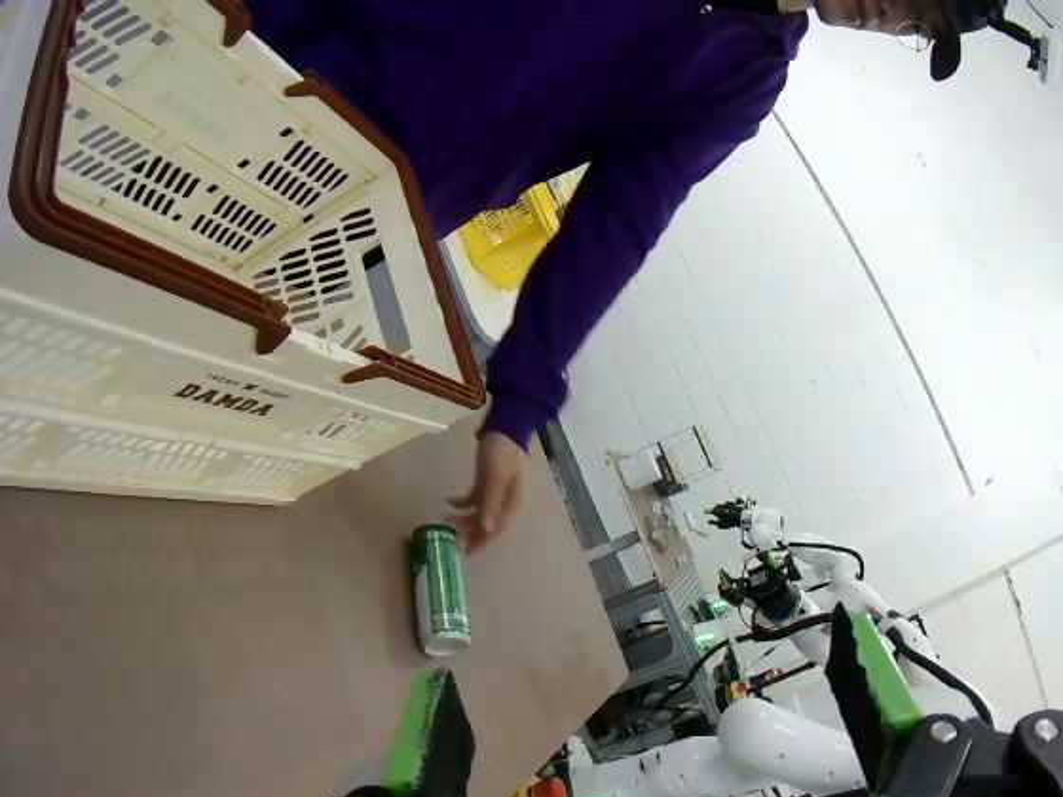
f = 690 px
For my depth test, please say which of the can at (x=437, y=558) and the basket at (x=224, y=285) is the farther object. That would be the can.
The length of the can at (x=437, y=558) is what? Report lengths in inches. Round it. It's 5in long.
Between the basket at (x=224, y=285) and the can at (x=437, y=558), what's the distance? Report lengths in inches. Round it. roughly 18in
